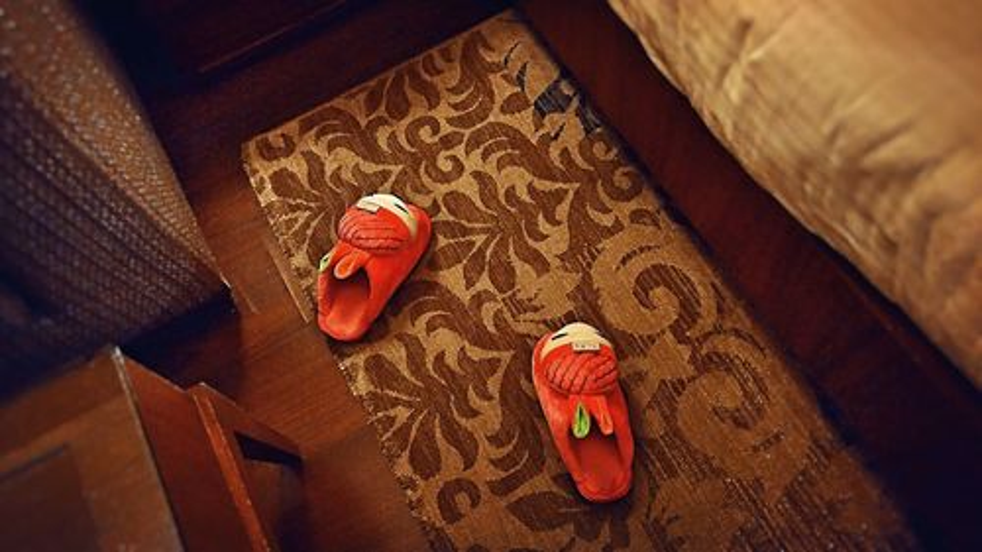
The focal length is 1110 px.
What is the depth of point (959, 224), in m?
1.08
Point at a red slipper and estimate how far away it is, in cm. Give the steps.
Location: (586, 409)
Edges: (564, 327), (609, 499)
Size in the image = sqrt((609 - 564)^2 + (499 - 327)^2) = 178 px
Actual size ≈ 23.5 cm
Distance = focal length * actual size / size in the image = 1110 * 23.5 / 178 = 146.5 cm
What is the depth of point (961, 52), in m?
1.09
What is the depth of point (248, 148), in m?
1.72
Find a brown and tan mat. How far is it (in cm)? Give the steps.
Location: (539, 277)
Edges: (332, 101), (904, 549)
Size in the image = sqrt((904 - 332)^2 + (549 - 101)^2) = 727 px
Actual size ≈ 101.8 cm
Distance = focal length * actual size / size in the image = 1110 * 101.8 / 727 = 155.4 cm
